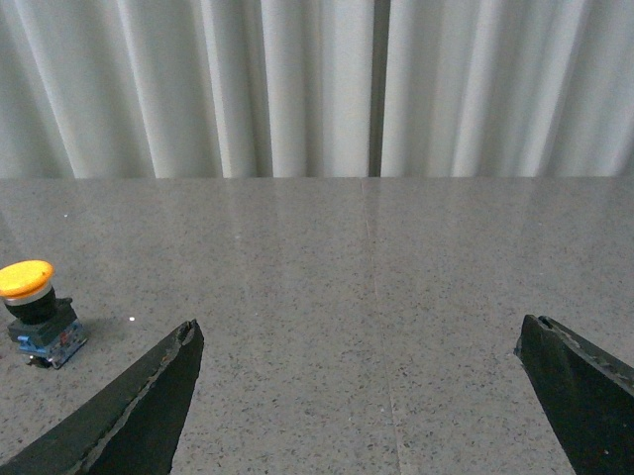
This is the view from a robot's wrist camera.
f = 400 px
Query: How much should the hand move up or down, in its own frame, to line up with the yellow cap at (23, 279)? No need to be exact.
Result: Down: 8 cm.
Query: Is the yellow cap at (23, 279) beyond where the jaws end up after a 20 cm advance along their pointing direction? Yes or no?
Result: No.
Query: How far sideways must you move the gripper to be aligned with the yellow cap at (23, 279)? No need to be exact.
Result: Left: 20 cm.
